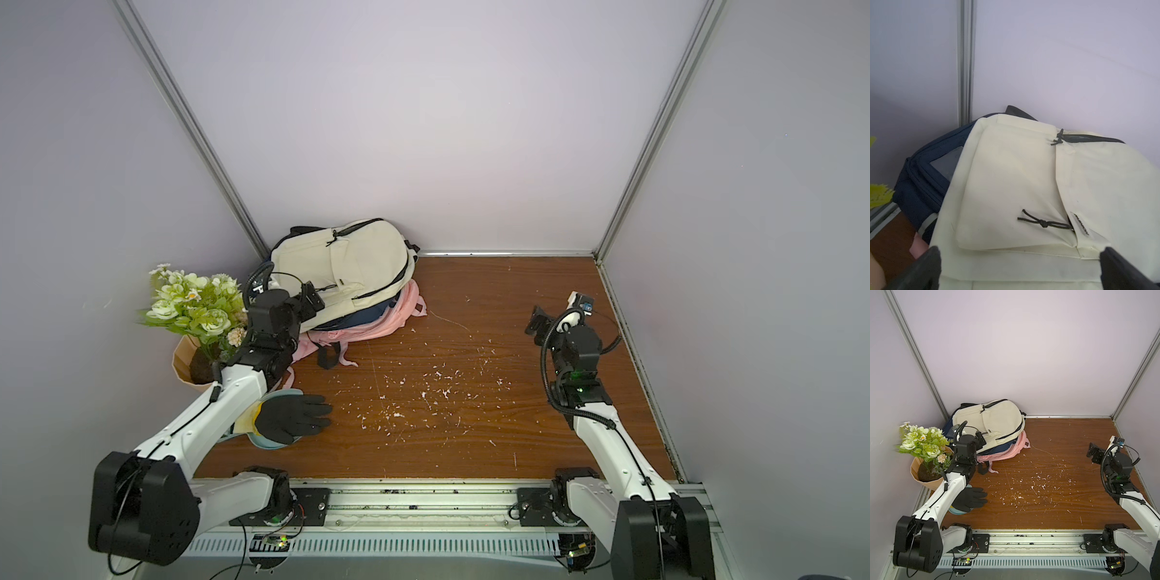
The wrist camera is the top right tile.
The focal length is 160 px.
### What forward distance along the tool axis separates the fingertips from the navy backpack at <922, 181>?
155 millimeters or so.

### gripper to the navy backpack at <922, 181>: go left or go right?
It's left for the navy backpack at <922, 181>.

